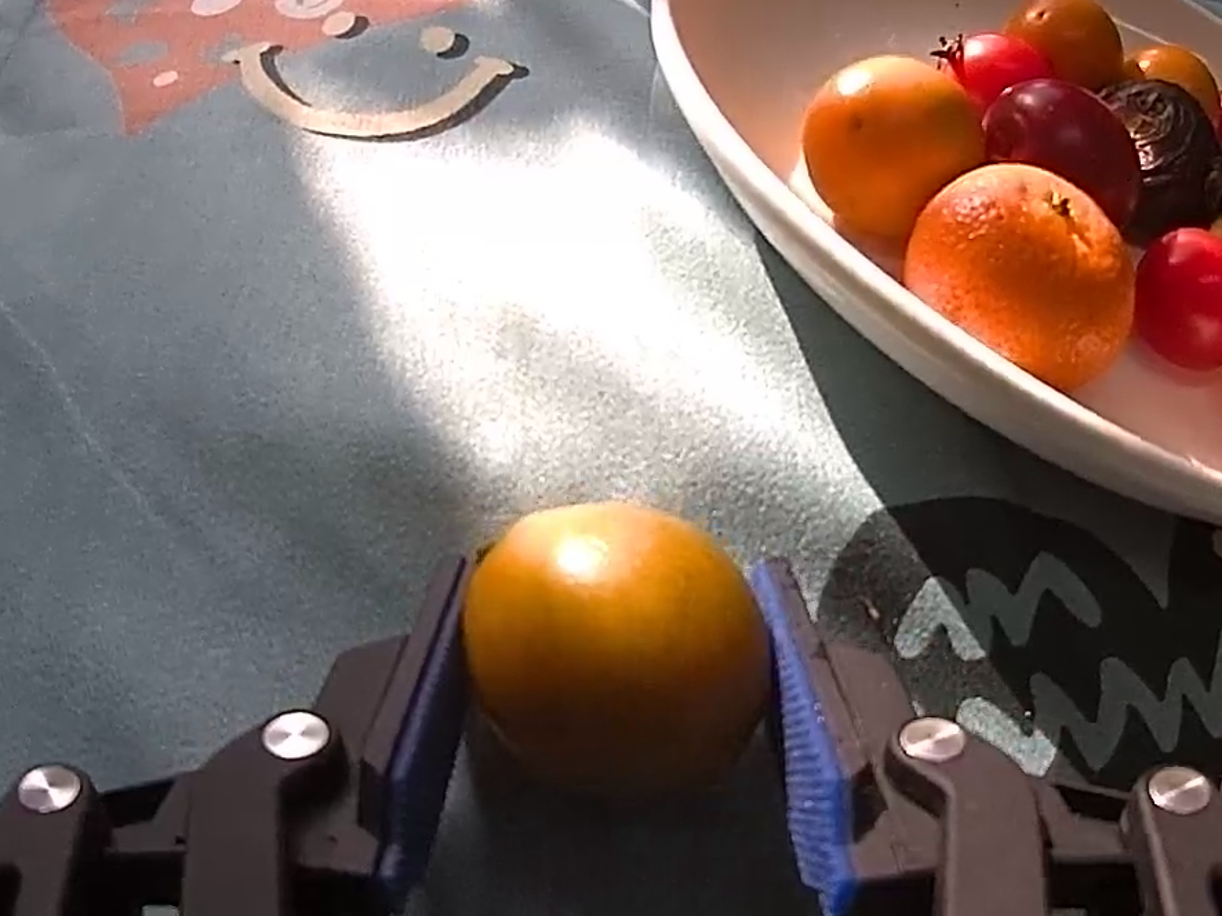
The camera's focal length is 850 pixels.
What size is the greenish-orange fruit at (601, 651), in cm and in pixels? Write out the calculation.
Actual span ≈ 3.7 cm
Edge pixels: (469, 670), (764, 628)
Span in the image = sqrt((764 - 469)^2 + (670 - 628)^2) = 298 px
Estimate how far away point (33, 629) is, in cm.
11.0
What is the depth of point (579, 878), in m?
0.10
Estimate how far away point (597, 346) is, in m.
0.16
